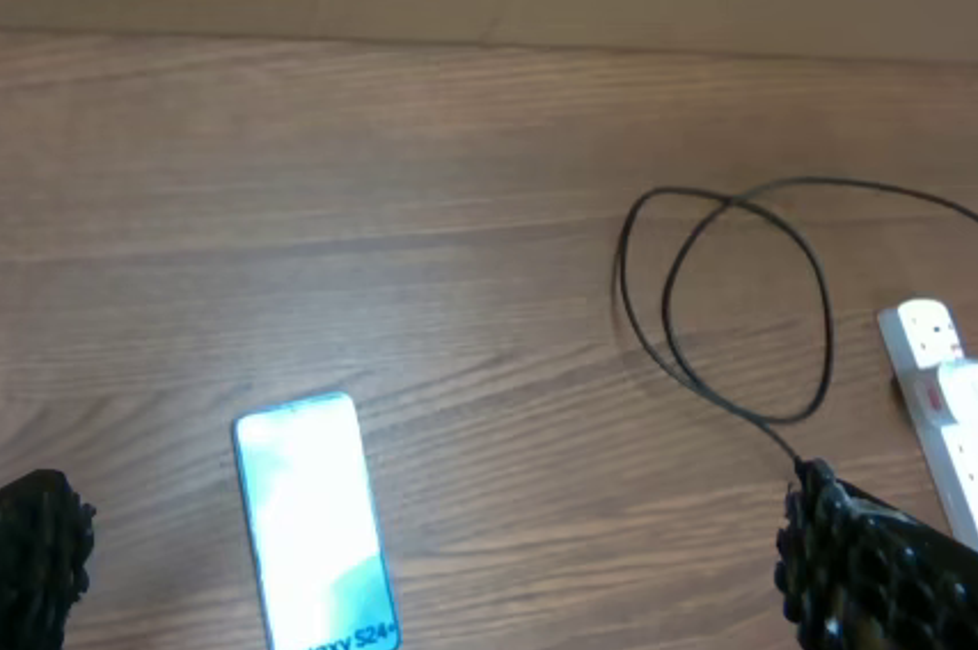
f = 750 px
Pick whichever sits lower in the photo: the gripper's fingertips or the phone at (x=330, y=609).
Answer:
the phone at (x=330, y=609)
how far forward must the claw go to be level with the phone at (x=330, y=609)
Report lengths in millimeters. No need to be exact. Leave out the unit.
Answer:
229
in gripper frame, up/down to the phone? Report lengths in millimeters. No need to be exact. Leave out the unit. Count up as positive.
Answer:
-316
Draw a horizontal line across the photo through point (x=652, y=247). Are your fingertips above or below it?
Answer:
below
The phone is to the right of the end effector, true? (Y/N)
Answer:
N
